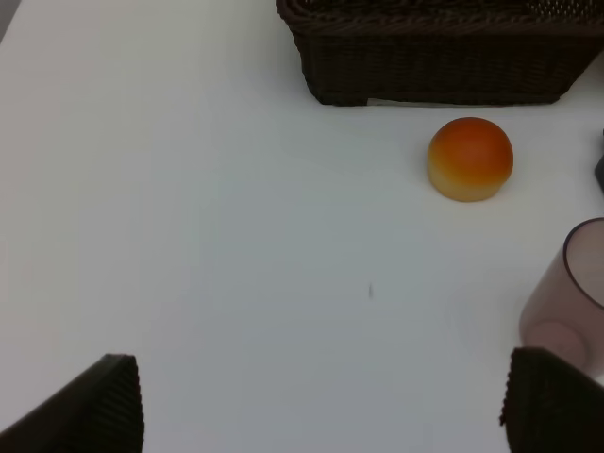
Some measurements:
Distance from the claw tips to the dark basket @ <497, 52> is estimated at 0.404 m.
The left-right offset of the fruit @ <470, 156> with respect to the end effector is 0.124 m right.
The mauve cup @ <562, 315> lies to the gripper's right.
